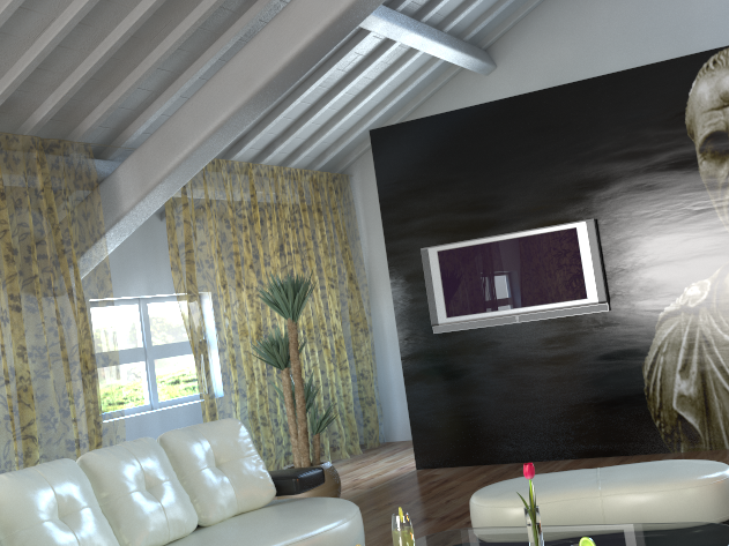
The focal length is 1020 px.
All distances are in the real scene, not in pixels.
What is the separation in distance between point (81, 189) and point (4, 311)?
81.0 inches

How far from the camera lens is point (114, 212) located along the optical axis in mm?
7003

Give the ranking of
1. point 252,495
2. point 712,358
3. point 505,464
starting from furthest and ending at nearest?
point 505,464, point 712,358, point 252,495

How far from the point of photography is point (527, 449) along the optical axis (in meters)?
7.31

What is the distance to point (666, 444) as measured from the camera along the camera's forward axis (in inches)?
269

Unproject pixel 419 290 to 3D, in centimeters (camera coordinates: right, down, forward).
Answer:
(42, 13, 769)

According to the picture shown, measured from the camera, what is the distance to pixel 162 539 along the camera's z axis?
4.05 meters

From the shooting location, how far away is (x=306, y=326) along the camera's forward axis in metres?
20.9

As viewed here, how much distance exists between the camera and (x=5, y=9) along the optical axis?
211 inches

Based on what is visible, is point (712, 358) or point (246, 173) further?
point (246, 173)

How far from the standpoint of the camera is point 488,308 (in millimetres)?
7376

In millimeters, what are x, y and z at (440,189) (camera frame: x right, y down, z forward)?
(568, -619, 7587)

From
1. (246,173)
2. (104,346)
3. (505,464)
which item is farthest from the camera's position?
(246,173)

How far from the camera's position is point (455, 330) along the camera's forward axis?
752cm

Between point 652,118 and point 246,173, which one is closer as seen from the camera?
point 652,118

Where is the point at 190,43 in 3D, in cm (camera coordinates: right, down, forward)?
(-113, -150, 665)

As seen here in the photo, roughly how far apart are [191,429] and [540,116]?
3.77 meters

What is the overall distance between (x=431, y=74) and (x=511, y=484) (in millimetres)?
5409

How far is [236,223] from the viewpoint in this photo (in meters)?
14.8

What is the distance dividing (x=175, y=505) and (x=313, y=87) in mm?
4527

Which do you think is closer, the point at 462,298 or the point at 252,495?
the point at 252,495

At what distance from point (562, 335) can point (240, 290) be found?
1221 cm

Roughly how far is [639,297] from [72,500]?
4328 mm
